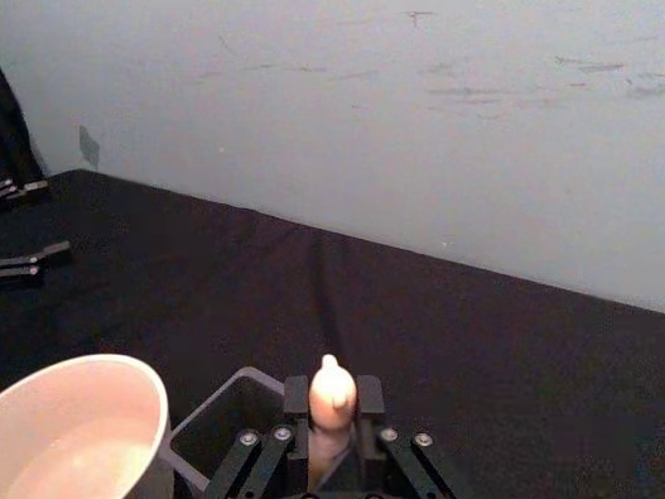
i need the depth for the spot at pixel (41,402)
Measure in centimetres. Maybe 31.0 cm.
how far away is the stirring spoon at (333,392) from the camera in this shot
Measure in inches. I'd say 5.8 in.
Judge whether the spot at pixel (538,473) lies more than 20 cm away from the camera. Yes.
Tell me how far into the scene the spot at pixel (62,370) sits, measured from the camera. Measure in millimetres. It's roughly 314 mm from the lens.
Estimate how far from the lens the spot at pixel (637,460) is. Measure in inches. That's 11.6 in.
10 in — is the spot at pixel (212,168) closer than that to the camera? No.
